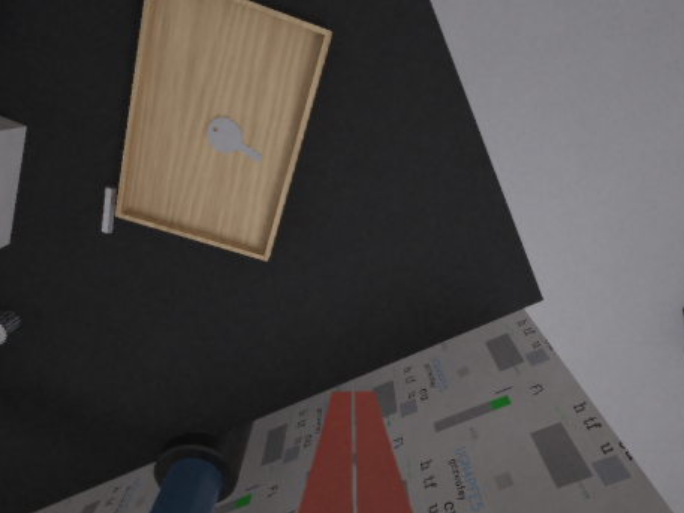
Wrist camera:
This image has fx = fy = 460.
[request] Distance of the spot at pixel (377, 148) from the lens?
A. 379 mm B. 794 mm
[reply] A
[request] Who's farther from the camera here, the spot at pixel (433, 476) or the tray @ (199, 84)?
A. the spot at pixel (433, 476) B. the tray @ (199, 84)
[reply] A
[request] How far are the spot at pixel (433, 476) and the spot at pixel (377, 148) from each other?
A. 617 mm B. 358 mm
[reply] B
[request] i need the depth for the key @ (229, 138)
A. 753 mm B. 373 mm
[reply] B
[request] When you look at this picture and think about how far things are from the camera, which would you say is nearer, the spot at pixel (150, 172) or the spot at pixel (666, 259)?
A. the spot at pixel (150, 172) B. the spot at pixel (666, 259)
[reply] A
